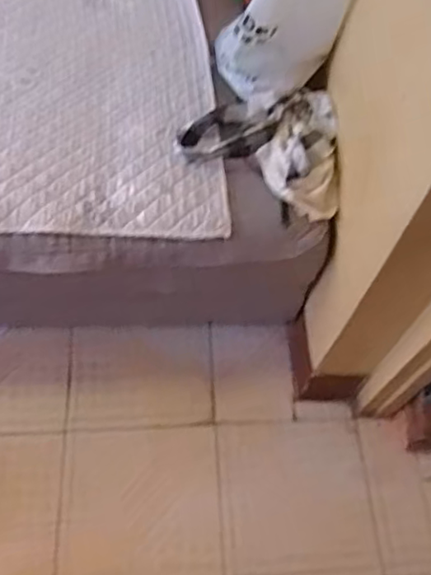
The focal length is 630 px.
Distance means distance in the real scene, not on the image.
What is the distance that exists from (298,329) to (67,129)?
59.9 cm

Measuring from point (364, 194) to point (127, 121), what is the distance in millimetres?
427

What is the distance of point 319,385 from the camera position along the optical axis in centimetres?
130.5

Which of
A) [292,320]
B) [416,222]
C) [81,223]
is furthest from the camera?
[292,320]

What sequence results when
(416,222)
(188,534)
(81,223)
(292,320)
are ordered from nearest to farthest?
(416,222)
(81,223)
(188,534)
(292,320)

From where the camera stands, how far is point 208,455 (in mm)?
1228

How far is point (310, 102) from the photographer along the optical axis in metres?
1.073

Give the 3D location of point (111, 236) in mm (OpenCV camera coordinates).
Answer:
(-163, -85, 997)

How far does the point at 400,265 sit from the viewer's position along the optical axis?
869 mm

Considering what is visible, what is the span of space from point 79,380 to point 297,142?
2.058 ft

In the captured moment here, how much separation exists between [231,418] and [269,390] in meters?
0.095

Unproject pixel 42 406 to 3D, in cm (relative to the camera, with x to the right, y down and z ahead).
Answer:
(-32.7, 22.0, 123.5)

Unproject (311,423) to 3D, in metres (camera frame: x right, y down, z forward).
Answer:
(0.189, 0.260, 1.256)

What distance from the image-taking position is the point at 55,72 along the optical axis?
1.116 meters

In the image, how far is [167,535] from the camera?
1.163 m

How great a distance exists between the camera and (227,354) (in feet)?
4.237

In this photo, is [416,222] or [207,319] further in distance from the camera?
[207,319]

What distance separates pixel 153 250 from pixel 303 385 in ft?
1.502

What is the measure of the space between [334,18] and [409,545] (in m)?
0.932

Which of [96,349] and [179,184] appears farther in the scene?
[96,349]

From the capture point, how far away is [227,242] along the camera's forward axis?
1.022 metres

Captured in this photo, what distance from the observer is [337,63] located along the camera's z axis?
1029mm

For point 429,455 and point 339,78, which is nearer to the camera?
point 339,78
